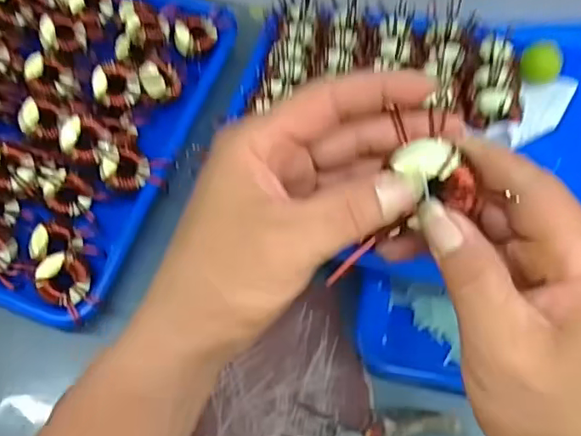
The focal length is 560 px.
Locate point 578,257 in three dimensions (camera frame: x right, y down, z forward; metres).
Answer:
(0.111, 0.015, 0.227)

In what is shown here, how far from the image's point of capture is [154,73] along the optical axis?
482 mm

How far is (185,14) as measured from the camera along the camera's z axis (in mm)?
519

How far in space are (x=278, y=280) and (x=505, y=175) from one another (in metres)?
0.105

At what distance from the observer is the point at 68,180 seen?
0.452 meters

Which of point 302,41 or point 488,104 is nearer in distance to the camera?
point 488,104

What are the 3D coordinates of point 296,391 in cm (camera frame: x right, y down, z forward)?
(0.4, 12.9, 41.9)

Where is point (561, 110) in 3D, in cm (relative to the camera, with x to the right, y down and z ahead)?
(22.4, -9.0, 48.3)

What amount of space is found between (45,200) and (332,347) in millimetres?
257

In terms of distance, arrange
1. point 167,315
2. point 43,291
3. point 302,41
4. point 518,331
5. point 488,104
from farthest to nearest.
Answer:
point 302,41, point 488,104, point 43,291, point 167,315, point 518,331

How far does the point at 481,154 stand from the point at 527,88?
0.297 metres

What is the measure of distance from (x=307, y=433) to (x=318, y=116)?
10.16 inches

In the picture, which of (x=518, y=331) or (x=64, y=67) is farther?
(x=64, y=67)

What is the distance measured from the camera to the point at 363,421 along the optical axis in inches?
16.32

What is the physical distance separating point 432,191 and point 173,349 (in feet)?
0.434

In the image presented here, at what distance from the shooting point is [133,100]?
47.5 cm

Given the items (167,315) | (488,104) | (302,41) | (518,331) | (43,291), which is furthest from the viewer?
(302,41)

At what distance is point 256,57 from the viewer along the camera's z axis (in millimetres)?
520

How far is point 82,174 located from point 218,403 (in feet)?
0.696

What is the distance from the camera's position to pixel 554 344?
8.85 inches

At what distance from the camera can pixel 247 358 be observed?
0.422 metres

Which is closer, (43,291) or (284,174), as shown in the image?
(284,174)

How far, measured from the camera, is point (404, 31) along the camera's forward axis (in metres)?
0.485
